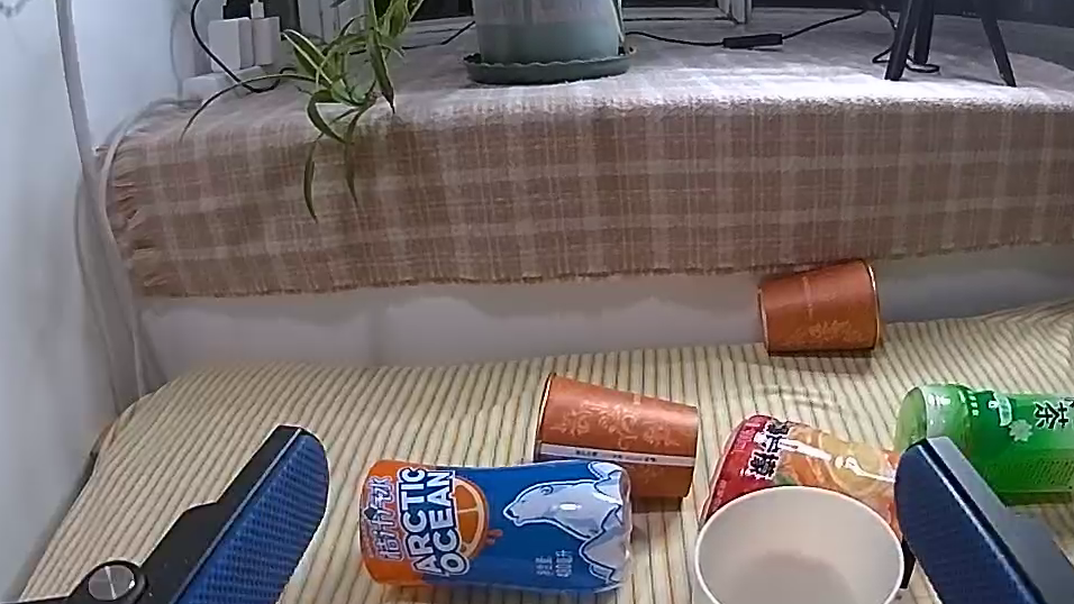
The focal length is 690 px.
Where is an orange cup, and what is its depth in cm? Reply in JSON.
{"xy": [586, 422], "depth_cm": 35.3}
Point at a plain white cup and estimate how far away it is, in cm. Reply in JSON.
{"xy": [792, 569], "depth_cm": 24.8}
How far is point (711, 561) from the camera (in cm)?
23.4
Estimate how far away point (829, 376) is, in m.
0.479
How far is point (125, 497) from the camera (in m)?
0.355
